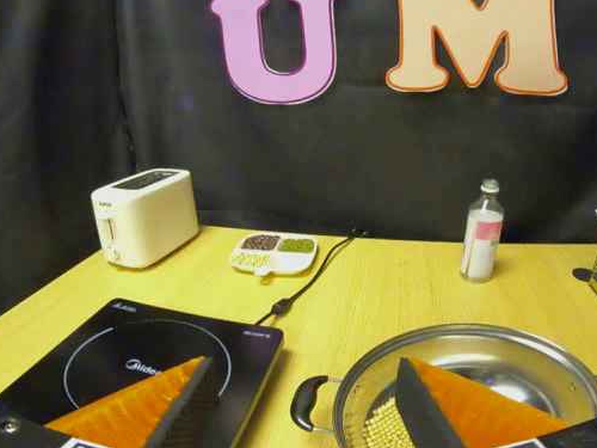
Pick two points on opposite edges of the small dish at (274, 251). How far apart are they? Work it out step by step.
True size ≈ 16.2 cm
Edge pixels: (233, 251), (316, 258)
Size in the image = √((316 - 233)² + (258 - 251)²) = 83 px
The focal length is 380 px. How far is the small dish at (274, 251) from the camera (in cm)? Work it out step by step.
Distance = focal length × true size / size in the image = 380 × 16.2 / 83 = 74.2 cm
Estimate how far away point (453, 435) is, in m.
0.086
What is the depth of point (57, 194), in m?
0.728
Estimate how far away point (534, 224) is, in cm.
71.3
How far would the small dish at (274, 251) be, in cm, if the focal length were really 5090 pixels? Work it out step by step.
Distance = focal length × true size / size in the image = 5090 × 16.2 / 83 = 993.5 cm
